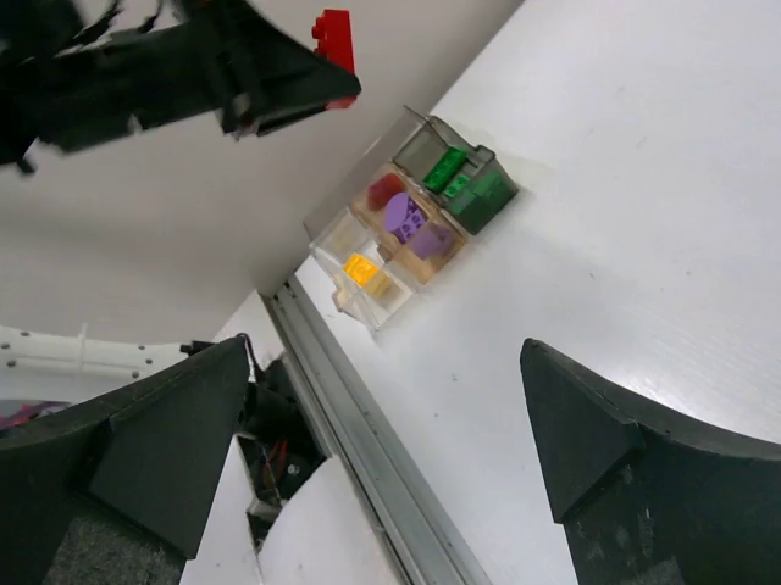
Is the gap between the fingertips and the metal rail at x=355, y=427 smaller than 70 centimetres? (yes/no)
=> Yes
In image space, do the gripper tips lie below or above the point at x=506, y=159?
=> Below
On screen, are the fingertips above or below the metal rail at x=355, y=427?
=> Above
